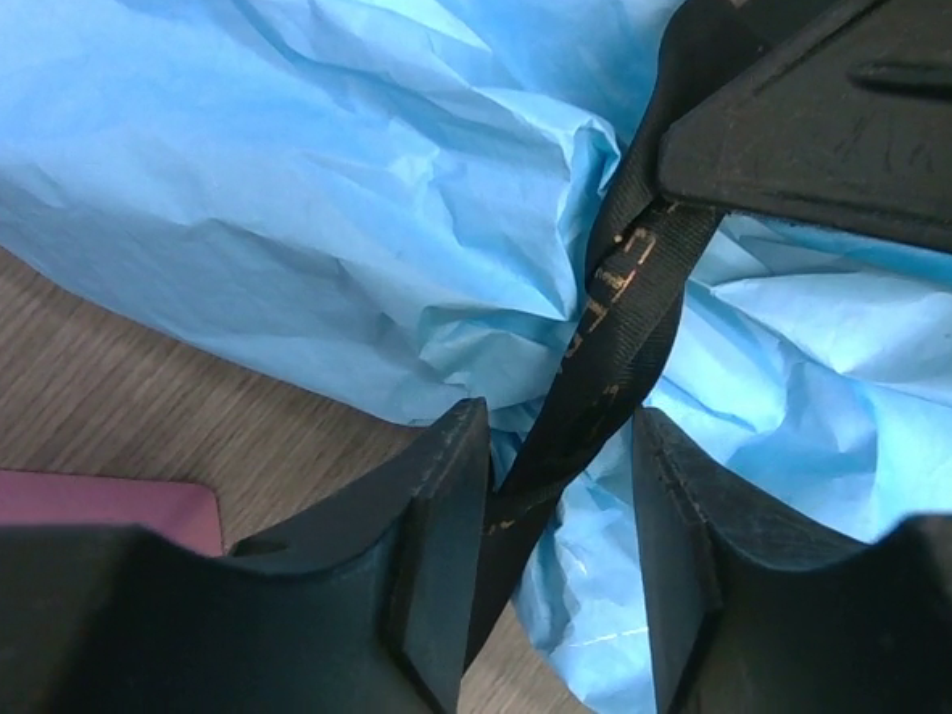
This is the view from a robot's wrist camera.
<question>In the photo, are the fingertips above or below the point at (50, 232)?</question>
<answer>below</answer>
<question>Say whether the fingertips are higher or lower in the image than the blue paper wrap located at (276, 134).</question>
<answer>lower</answer>
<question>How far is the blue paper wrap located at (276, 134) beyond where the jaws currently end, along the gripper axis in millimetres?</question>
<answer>26</answer>
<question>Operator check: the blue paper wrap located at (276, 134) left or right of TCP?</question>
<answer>left</answer>
